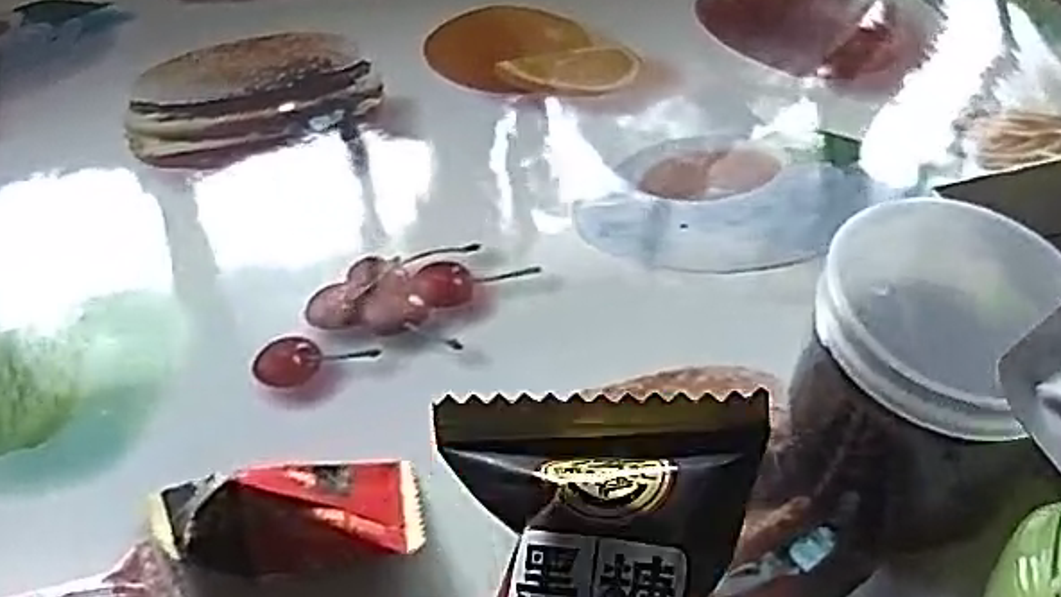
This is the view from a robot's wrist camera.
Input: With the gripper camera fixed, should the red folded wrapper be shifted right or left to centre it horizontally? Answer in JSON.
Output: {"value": "right"}
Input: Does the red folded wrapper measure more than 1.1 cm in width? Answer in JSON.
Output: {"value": true}
